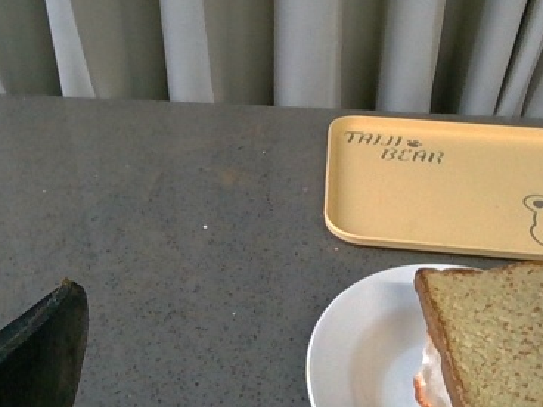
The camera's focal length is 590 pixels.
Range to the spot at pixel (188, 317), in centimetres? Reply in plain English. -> The distance from the camera to the spot at pixel (188, 317) is 42.9 cm.
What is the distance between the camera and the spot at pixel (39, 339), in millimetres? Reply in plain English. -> The spot at pixel (39, 339) appears at a camera distance of 83 mm.
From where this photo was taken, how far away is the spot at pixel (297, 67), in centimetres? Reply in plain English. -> The spot at pixel (297, 67) lies at roughly 69.1 cm from the camera.
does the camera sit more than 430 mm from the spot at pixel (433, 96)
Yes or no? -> yes
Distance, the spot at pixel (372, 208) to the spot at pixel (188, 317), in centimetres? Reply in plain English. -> The distance separating the spot at pixel (372, 208) and the spot at pixel (188, 317) is roughly 20.6 cm.
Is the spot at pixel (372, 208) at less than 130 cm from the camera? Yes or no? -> yes
